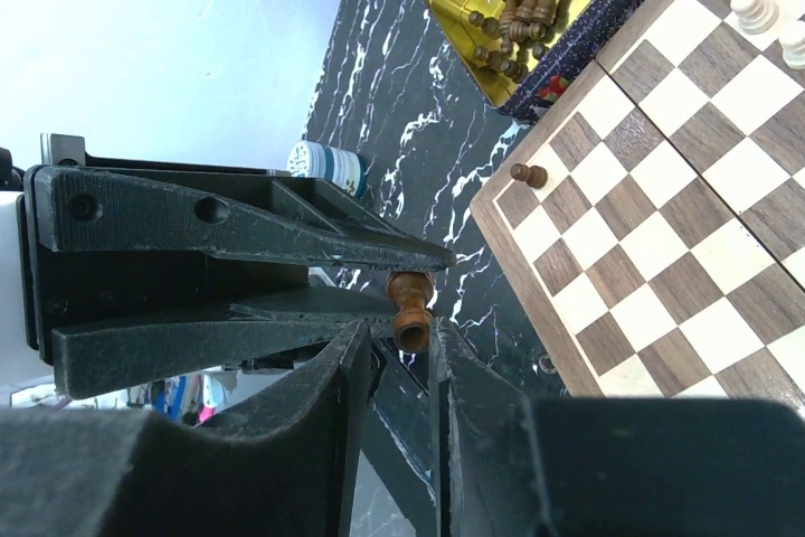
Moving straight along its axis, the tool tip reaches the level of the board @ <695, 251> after 0.095 meters.
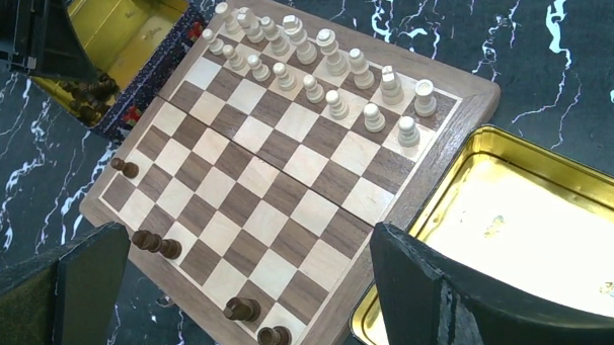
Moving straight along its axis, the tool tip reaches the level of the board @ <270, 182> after 0.157 meters.
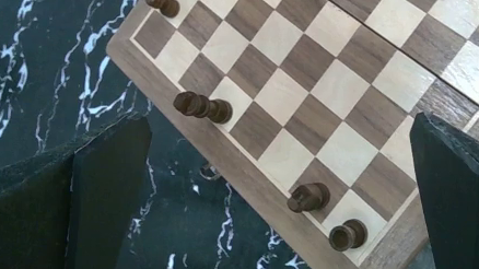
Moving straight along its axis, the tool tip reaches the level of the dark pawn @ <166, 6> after 0.193 meters.
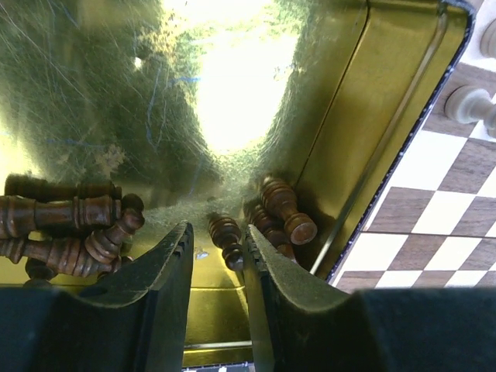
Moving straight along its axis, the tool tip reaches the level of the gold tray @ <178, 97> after 0.034 meters.
